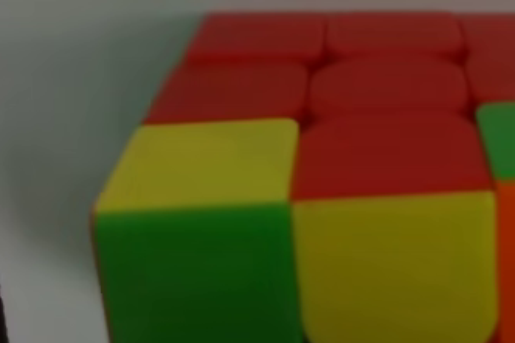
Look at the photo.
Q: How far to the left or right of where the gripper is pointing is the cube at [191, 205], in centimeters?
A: Probably 1.9 cm to the left.
